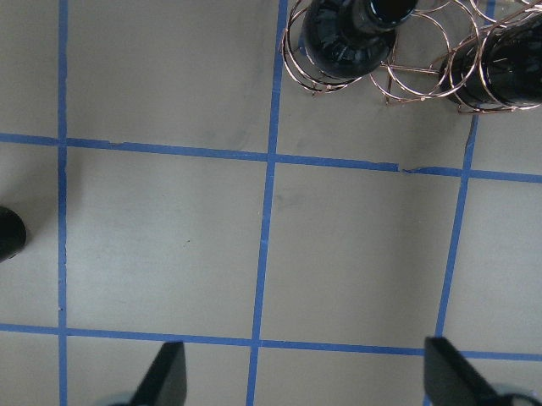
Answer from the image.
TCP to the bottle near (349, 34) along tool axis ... 11.4 centimeters
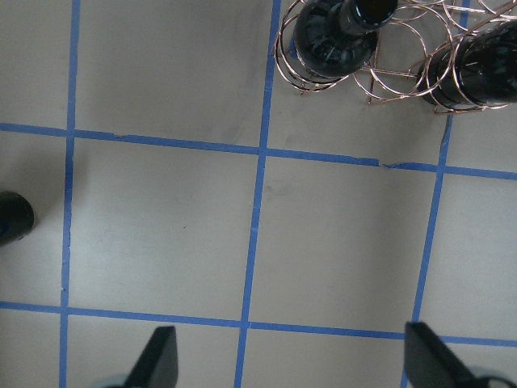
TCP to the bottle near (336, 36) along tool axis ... 13.3 centimeters
